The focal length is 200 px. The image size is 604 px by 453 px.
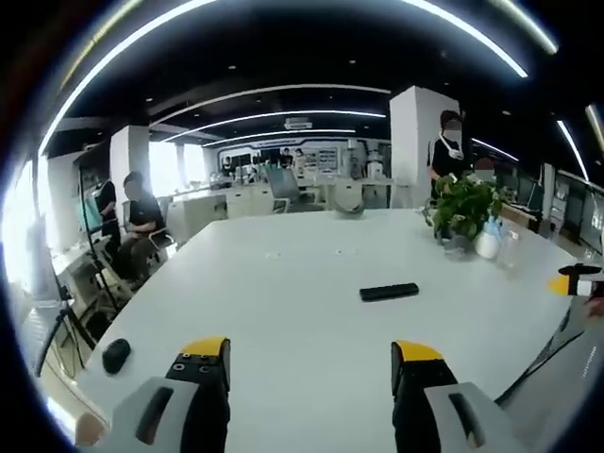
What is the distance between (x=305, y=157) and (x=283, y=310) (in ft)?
17.763

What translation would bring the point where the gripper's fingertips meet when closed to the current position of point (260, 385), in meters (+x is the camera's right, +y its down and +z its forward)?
(-0.079, 0.175, 0.121)

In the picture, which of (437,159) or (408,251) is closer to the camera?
(408,251)

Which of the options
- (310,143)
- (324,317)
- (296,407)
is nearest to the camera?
(296,407)

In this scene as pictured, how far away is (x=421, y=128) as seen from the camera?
7.481 ft

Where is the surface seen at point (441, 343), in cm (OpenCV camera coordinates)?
(24.3, 19.2, 28.1)

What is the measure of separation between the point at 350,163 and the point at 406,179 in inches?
39.55

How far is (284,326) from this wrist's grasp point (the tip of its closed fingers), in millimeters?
282

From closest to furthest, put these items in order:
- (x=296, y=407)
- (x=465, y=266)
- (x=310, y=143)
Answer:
(x=296, y=407), (x=465, y=266), (x=310, y=143)

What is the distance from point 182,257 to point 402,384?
852 mm

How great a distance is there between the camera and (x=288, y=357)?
0.301 m

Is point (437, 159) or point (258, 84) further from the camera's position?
point (258, 84)

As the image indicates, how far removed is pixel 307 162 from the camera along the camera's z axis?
5.160m

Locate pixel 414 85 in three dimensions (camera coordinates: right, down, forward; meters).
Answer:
(1.525, -2.327, 1.961)

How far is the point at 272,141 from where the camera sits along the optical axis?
534.1 cm

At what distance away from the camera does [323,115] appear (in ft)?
15.828

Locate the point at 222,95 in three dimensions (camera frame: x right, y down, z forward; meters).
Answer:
(-1.752, -2.851, 2.800)

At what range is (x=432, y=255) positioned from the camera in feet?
1.972

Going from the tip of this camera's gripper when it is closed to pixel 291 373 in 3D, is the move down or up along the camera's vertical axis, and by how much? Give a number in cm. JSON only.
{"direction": "down", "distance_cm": 16.1}

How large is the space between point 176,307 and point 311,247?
0.497 m

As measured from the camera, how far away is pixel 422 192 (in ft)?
8.840

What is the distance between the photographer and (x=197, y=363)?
7.0cm

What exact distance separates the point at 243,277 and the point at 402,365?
538mm

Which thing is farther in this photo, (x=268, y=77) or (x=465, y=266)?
(x=268, y=77)

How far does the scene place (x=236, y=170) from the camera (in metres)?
4.858

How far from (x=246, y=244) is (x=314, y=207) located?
177.5cm

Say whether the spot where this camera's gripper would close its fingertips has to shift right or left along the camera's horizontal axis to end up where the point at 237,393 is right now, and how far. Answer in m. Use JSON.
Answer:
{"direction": "left", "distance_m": 0.114}
